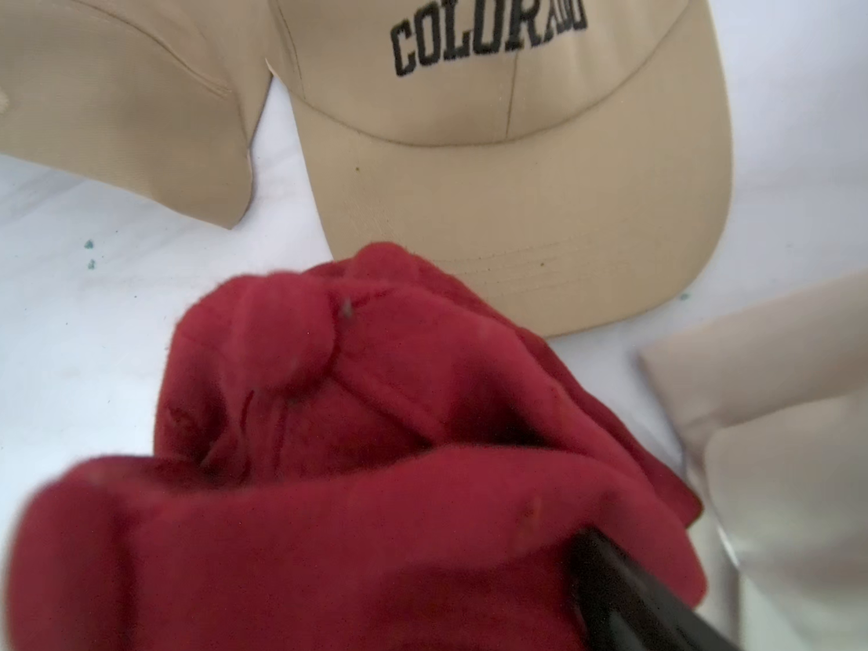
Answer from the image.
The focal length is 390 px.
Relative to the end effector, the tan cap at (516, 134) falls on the right.
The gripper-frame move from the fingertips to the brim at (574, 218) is 7.1 cm right, 5.9 cm up and 8.7 cm forward.
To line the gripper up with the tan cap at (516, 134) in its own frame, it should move 4.9 cm right and 8.5 cm up.
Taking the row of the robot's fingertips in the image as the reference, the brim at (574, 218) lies above it.
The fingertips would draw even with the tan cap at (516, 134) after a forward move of 9.9 cm.
